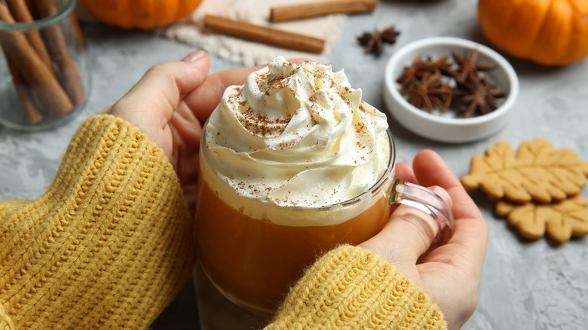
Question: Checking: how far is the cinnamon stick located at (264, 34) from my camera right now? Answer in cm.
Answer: 64.9 cm.

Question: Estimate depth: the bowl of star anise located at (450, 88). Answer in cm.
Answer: 61.5 cm.

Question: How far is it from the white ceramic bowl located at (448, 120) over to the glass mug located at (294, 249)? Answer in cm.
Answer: 20.5 cm.

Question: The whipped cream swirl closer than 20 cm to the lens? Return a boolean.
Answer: False

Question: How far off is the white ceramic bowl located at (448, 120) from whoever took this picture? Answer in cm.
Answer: 58.4 cm.

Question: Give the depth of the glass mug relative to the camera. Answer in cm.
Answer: 41.6 cm.

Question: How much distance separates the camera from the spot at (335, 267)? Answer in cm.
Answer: 40.2 cm.

